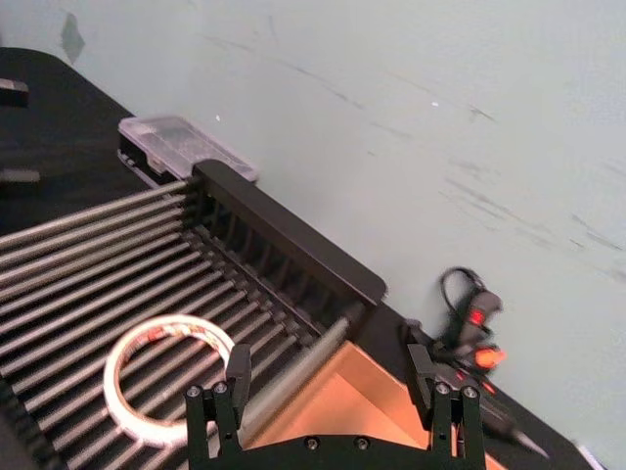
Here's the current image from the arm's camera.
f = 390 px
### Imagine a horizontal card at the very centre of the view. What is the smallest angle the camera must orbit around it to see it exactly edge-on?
35 degrees

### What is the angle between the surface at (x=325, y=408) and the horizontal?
2 degrees

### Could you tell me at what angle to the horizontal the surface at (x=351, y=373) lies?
87 degrees

